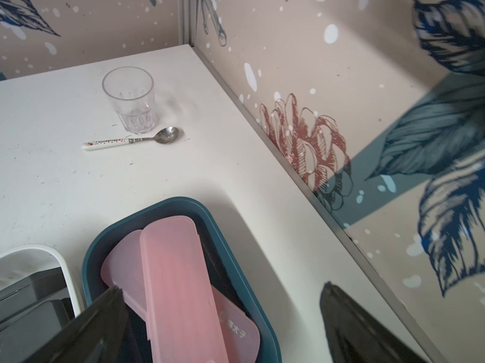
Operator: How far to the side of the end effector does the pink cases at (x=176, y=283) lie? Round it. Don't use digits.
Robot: Left by six centimetres
